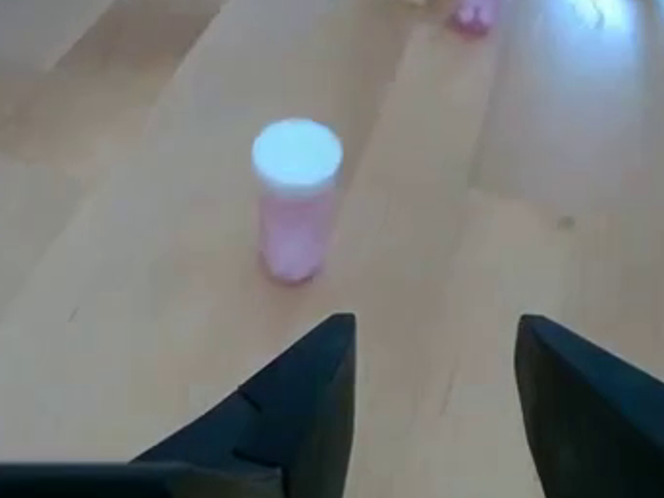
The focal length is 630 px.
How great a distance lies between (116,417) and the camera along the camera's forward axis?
20.2 centimetres

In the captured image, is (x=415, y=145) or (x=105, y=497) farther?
(x=415, y=145)

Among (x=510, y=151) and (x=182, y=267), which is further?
(x=510, y=151)

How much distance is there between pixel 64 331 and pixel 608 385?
0.618 feet

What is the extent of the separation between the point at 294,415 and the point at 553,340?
1.65 inches

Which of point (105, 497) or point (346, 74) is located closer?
point (105, 497)

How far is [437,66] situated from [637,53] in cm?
11.9

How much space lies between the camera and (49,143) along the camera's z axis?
258mm

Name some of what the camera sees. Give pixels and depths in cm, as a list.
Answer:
- white cap (296, 153): 18.8 cm

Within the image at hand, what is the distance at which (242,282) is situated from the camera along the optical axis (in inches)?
9.12

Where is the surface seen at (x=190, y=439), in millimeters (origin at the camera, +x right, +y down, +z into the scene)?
(-15, 20, 66)

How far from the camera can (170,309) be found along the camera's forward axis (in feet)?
0.73

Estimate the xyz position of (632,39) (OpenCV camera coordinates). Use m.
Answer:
(0.168, -0.118, 0.335)

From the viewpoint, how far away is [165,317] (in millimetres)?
222

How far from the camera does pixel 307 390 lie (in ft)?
0.25

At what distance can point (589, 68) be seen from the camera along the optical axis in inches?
12.51

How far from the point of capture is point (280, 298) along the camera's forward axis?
0.23 m

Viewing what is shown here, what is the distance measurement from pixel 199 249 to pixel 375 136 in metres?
0.09
